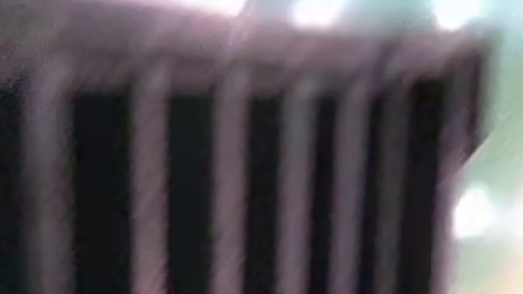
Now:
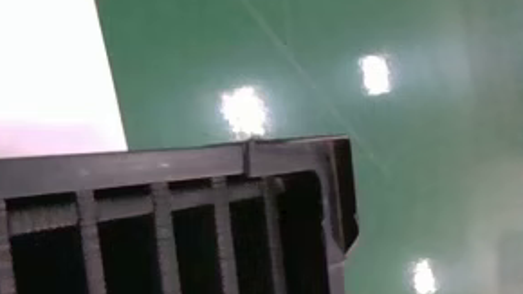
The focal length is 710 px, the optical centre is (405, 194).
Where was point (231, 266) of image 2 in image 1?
[354, 156]
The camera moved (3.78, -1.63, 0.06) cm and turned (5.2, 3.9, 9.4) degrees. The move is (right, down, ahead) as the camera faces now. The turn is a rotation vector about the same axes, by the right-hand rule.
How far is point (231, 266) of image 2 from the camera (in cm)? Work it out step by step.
Match in image 1: (354, 156)
Lens distortion: small
Corrected for the turn = (354, 156) rotated by (-5.2, -3.9, -9.4) degrees = (305, 233)
Shift in x = 305 - 231 = 74 px
Pixels from centre = 305 - 405 = -100 px
Depth = (focal length * move right - pixels from centre * move ahead) / shift = (710 * 3.78 - (-100) * 0.06) / 74 = (2683.8 - (-6)) / 74 = 2689.8 / 74 = 36.3 cm
